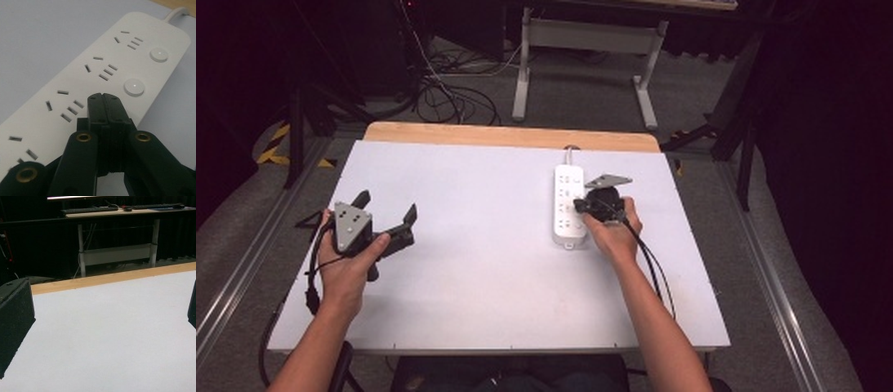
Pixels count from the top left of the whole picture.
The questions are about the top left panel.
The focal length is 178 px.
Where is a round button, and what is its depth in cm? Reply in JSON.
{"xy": [133, 86], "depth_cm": 12.6}
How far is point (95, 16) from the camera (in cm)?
22.6
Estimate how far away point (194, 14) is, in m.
0.266
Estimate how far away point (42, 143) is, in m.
0.104
